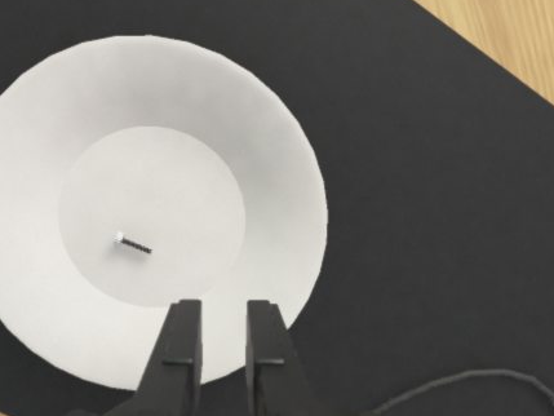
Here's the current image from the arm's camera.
depth from camera for the plate at (147, 178)
Options: 0.092 m | 0.629 m | 0.175 m | 0.332 m
-> 0.175 m
depth from camera for the spot at pixel (123, 4)
Options: 0.104 m | 0.066 m | 0.162 m
-> 0.162 m
depth from camera for the bolt at (129, 243)
Options: 0.175 m | 0.111 m
-> 0.175 m
depth from camera for the spot at pixel (209, 140)
Options: 0.312 m | 0.097 m | 0.174 m
-> 0.174 m
depth from camera for the spot at pixel (495, 17)
Options: 0.726 m | 0.296 m | 0.464 m | 0.189 m
-> 0.189 m
depth from camera for the spot at pixel (31, 110)
Options: 0.302 m | 0.149 m
-> 0.149 m
what depth is the spot at pixel (31, 385) at
Options: 0.341 m | 0.191 m | 1.088 m | 0.609 m
-> 0.191 m
